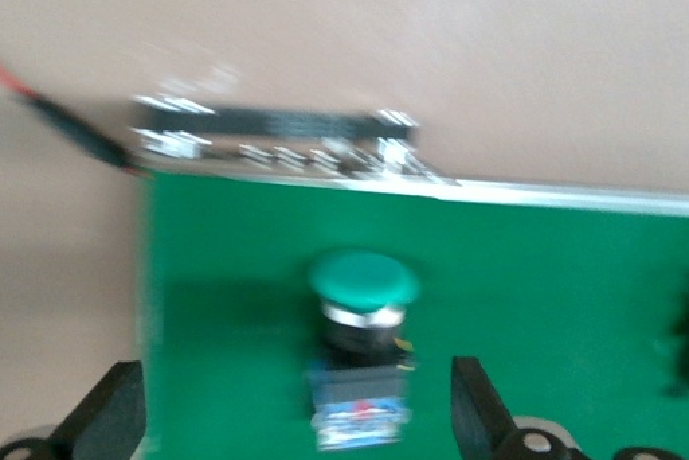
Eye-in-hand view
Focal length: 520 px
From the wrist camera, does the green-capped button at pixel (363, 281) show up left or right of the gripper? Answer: Easy: right.
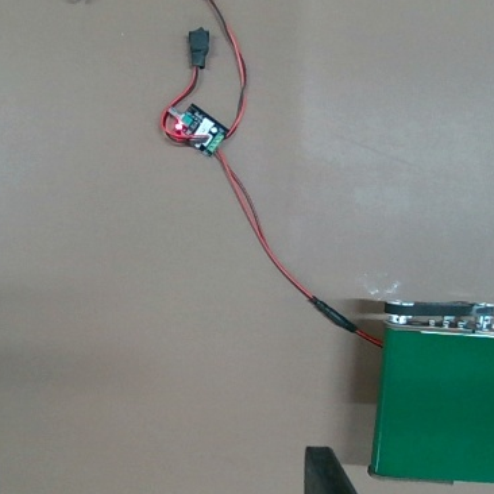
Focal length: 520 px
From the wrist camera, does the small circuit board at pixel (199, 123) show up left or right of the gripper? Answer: Easy: right.
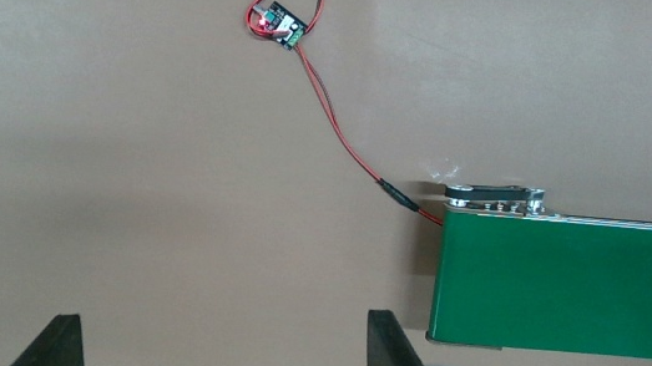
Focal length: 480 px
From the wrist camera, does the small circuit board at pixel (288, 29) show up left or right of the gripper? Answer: Easy: right.
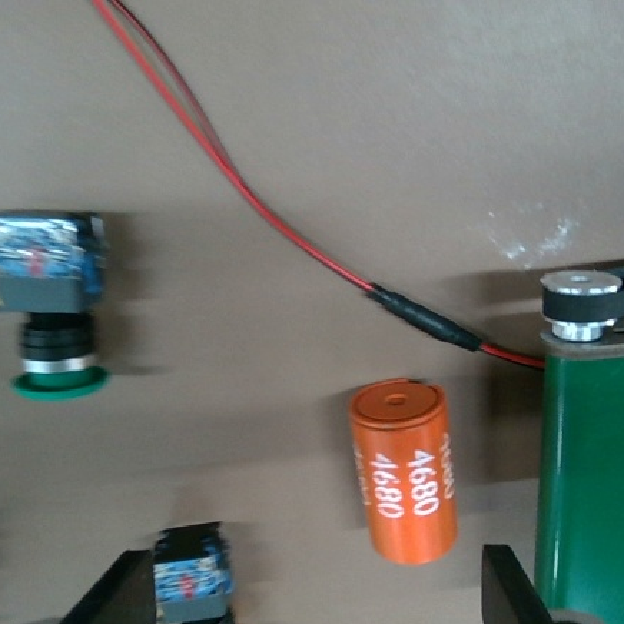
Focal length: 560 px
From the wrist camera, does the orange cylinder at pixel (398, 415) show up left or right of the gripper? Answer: Easy: right.
